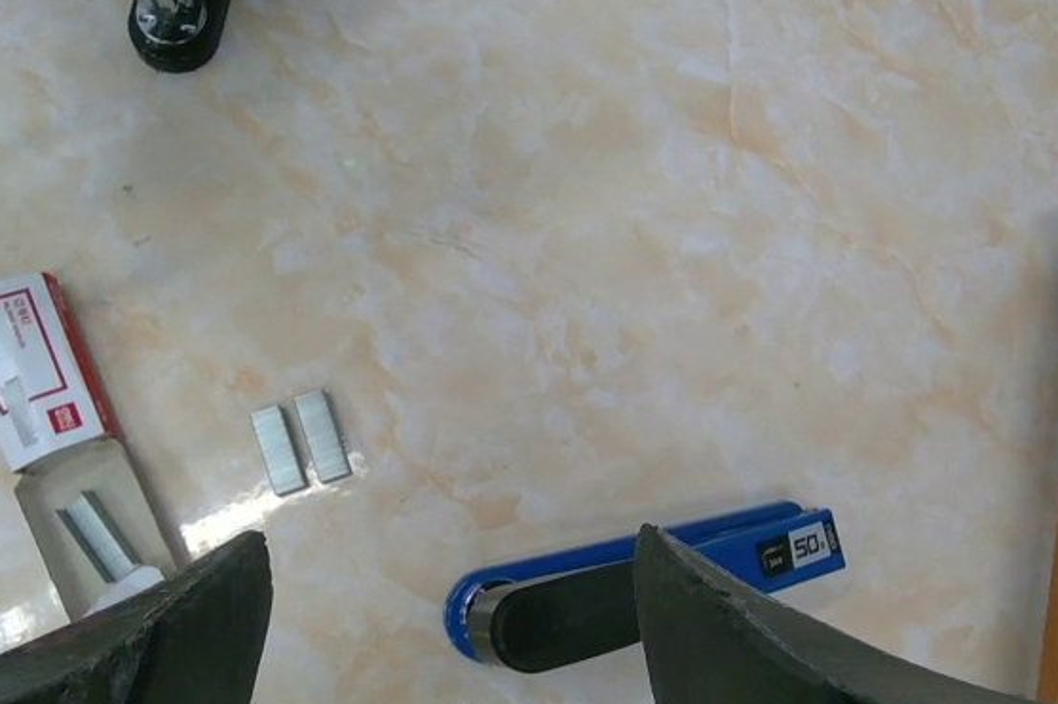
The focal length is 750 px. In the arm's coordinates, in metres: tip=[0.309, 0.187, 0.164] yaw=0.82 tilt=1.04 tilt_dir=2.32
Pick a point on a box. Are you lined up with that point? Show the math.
Box: pixel (23, 344)
Where the gripper would land if lowered straight down: (416, 562)
Offset right in the image ~ -0.149 m
Offset up in the image ~ 0.080 m
Image right, in the arm's axes = (cos(yaw), sin(yaw)) = (cos(0.82), sin(0.82)) = (0.682, 0.731)
Image up, in the arm's axes = (-sin(yaw), cos(yaw)) = (-0.731, 0.682)
Move = offset right * image right + offset up * image up = -0.149 * (0.682, 0.731) + 0.080 * (-0.731, 0.682) = (-0.160, -0.054) m
Goal = tip + move = (0.309, 0.187) + (-0.160, -0.054) = (0.149, 0.133) m
Length of the move = sqrt((-0.160)**2 + (-0.054)**2) = 0.169 m
Lined up (within 0.02 m)? 0.169 >= 0.02, so no
